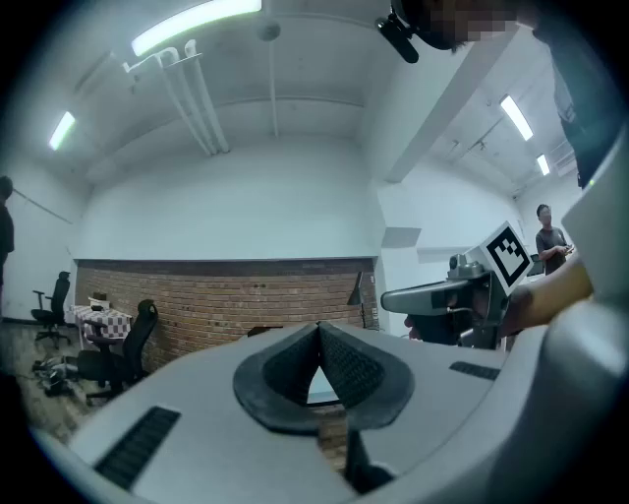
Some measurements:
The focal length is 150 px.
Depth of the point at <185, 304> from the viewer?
1.15 m.
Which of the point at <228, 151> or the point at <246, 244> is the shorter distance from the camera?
The point at <246, 244>.
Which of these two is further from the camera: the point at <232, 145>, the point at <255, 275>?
The point at <232, 145>.
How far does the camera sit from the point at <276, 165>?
1.51 m.
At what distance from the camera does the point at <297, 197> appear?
1.42 m.
